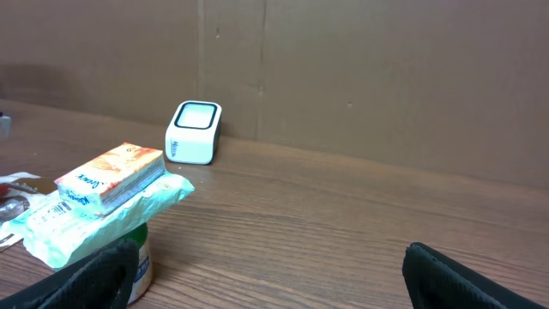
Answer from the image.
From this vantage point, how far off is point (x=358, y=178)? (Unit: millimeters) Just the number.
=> 524
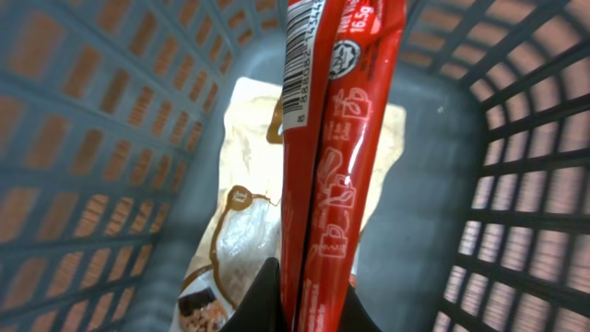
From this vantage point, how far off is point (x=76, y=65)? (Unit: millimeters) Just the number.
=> 138
